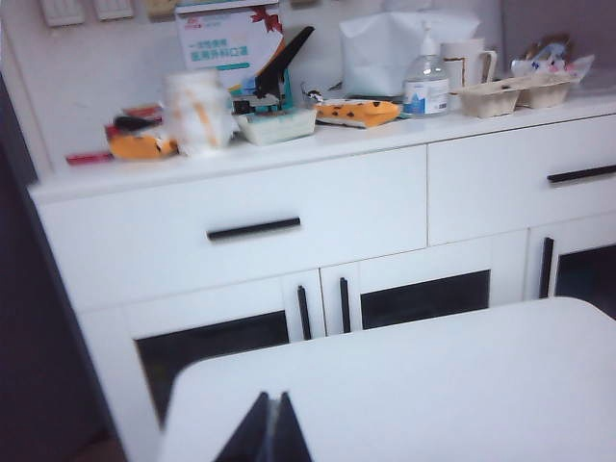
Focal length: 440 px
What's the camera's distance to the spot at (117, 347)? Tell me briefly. Somewhere near 74.8 centimeters.
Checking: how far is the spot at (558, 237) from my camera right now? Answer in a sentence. It's roughly 84.3 centimeters from the lens.
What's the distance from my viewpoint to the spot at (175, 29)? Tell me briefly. About 123.0 centimeters from the camera.
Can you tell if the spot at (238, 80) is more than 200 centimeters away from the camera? Nope.
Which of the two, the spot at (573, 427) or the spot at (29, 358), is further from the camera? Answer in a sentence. That would be the spot at (29, 358).
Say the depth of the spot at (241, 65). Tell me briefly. Around 109.0 centimeters.
